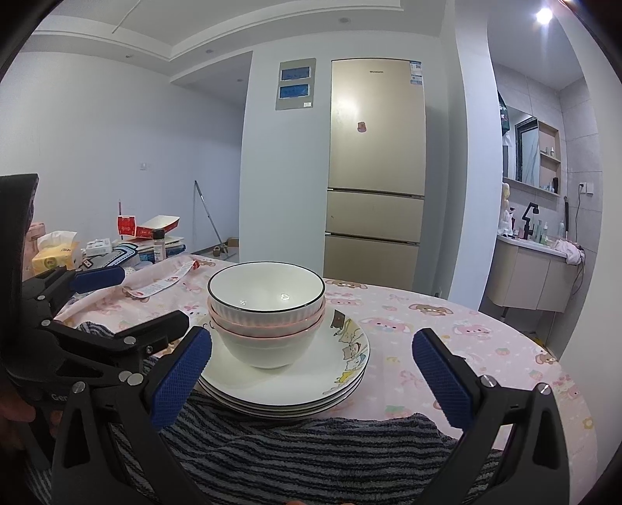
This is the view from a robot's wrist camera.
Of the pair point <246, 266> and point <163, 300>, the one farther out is point <163, 300>.
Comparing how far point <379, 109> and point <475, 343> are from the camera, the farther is point <379, 109>.
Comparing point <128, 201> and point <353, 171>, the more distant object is point <128, 201>.
